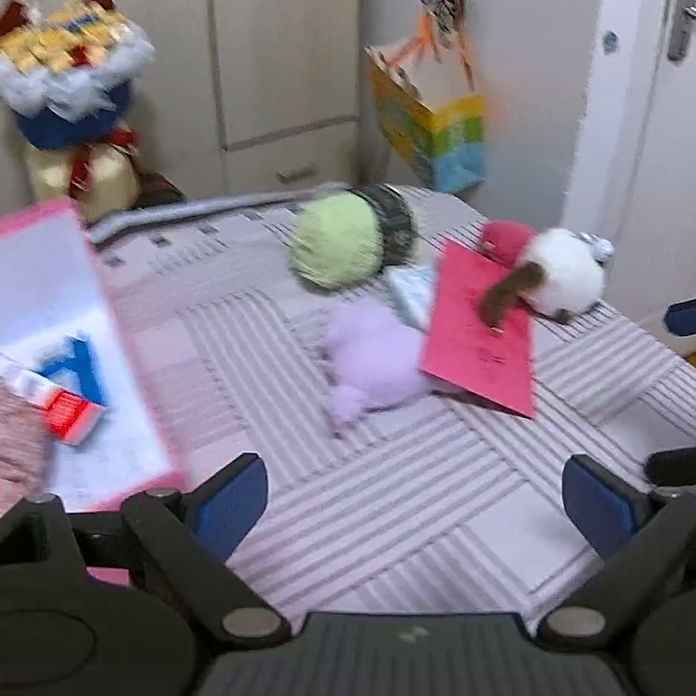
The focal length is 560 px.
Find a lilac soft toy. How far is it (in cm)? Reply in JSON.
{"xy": [371, 365], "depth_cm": 36.0}
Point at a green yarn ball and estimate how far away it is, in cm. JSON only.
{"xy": [338, 243], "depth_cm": 42.9}
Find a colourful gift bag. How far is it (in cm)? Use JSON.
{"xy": [431, 121], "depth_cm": 84.2}
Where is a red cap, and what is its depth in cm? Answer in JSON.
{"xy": [505, 240], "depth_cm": 50.9}
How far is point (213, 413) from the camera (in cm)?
36.2
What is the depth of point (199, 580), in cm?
6.8
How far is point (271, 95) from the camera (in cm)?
110.8
